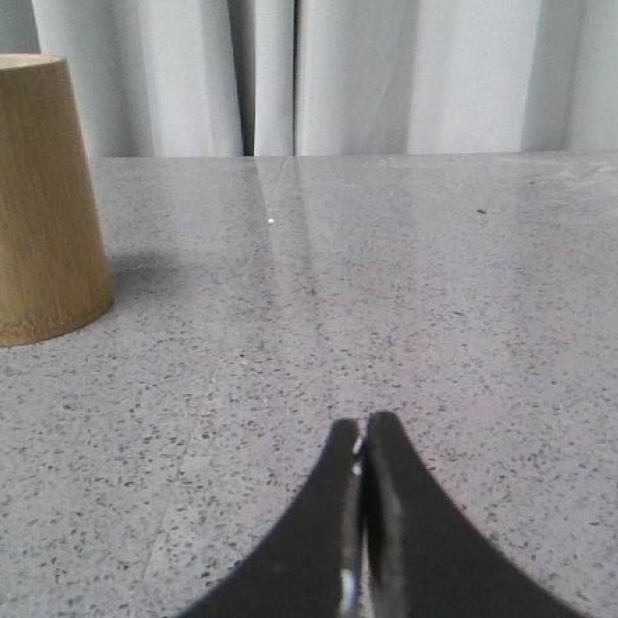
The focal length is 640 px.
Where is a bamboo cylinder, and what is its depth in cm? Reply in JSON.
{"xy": [24, 200], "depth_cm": 29.4}
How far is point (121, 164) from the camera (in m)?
0.638
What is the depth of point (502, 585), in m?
0.064
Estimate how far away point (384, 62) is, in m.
0.655
